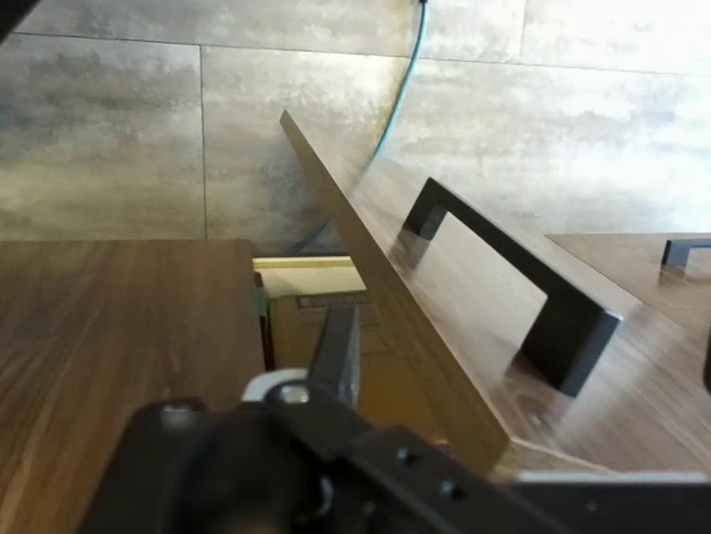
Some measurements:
Can you tell how far the matching dark panel at pixel (31, 379) is from the camera (inches)? 20.8 inches
For this image, determine the depth of the point at (523, 383). Give it in inches. 8.8 inches
For this image, determine the depth of the point at (672, 221). Give it in inches. 43.9 inches
I want to know how far the point at (290, 290) is from the camera. Give it in inches. 34.2 inches
What depth would a depth sensor at the camera report for the point at (46, 84) (inches)? 34.2 inches
what depth is the point at (581, 348) at
Give it in inches. 8.9 inches
I'd like the distance from the camera to the point at (164, 202). Give it in inches. 37.2 inches
What is the depth value of the point at (457, 510) (inches)? 3.2 inches
